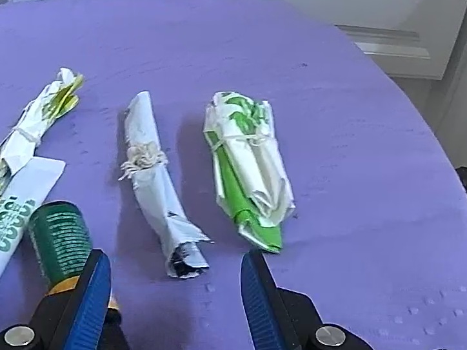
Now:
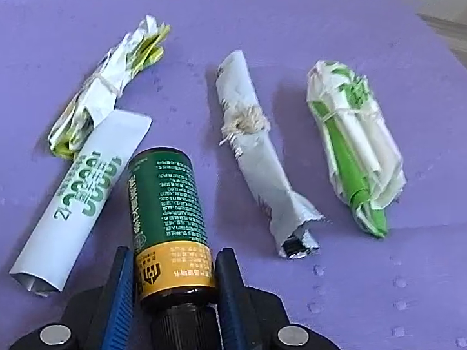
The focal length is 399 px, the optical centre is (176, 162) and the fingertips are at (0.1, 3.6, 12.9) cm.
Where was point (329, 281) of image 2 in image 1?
[218, 297]
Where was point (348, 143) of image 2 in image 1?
[234, 168]
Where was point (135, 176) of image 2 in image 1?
[35, 225]
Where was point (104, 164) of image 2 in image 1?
[19, 206]
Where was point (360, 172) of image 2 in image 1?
[243, 193]
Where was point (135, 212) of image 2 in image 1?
[37, 254]
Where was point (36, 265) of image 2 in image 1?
out of view
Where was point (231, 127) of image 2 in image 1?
[129, 164]
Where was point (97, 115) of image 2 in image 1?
[16, 164]
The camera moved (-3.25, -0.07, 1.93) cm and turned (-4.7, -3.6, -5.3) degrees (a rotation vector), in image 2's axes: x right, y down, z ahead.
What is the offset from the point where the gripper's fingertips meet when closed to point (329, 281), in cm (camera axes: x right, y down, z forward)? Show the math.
Match in image 1: (218, 297)
Lens distortion: too large to triangulate
Depth by eye ≈ 12.8 cm
Right of the camera ≈ 5.4 cm
Down from the camera ≈ 4.2 cm
Offset = (right, down, depth) - fingertips = (5.4, 4.2, 12.8) - (0.1, 3.6, 12.9) = (5.3, 0.6, -0.1) cm
Is that point where the fingertips would close? no
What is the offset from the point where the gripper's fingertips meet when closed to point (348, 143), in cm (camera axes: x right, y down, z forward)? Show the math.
Match in image 1: (234, 168)
Lens distortion: too large to triangulate
Depth by eye ≈ 14.4 cm
Right of the camera ≈ 6.7 cm
Down from the camera ≈ -0.7 cm
Offset = (right, down, depth) - fingertips = (6.7, -0.7, 14.4) - (0.1, 3.6, 12.9) = (6.6, -4.3, 1.5) cm
Is that point where the fingertips would close? no
